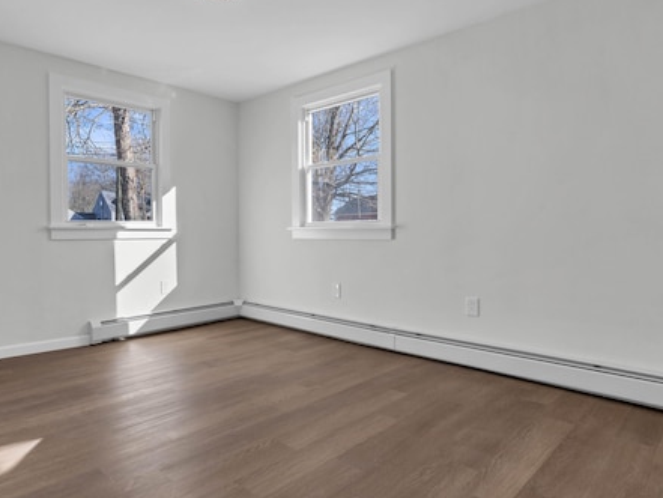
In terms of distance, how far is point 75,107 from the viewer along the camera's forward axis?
11.7ft

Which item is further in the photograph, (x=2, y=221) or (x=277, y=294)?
(x=277, y=294)

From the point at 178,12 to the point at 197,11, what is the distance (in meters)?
0.13

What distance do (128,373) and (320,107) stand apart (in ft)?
9.41

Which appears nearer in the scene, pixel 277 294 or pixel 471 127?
pixel 471 127

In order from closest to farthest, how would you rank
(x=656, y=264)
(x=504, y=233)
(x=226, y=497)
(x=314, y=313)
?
(x=226, y=497) → (x=656, y=264) → (x=504, y=233) → (x=314, y=313)

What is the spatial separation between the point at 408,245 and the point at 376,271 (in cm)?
37

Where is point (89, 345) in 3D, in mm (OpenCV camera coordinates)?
(-2037, 808, 3556)

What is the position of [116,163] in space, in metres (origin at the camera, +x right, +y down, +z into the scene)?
(-1.97, -0.78, 3.83)

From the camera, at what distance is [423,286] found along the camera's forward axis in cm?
354

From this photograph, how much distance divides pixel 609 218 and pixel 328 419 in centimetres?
197

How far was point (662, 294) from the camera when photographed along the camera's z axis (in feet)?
8.67

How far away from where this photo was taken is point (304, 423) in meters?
2.21

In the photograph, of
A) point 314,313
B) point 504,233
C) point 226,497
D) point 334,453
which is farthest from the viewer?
point 314,313

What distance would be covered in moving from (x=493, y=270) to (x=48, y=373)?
10.1 feet

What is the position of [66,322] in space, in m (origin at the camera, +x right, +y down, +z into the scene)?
(-2.19, 0.61, 3.47)

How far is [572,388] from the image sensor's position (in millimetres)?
2833

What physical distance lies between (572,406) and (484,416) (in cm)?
53

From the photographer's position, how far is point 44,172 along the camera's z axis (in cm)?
331

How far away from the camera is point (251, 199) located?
15.7 ft

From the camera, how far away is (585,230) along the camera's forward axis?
9.35 ft

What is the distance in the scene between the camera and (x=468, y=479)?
1781 millimetres
